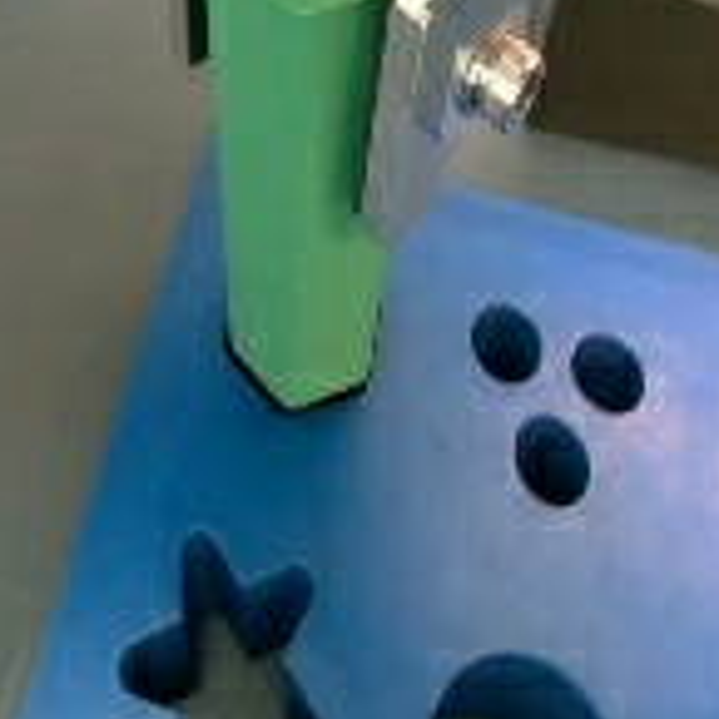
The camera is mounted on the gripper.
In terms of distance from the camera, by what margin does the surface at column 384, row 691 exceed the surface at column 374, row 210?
3.8 centimeters

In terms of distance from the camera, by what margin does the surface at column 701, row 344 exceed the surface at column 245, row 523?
3.1 centimeters

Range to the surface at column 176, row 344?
20.6 centimeters

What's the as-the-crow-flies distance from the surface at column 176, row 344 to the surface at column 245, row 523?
4.3 centimeters

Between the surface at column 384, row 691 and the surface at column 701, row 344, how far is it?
11.1 centimeters

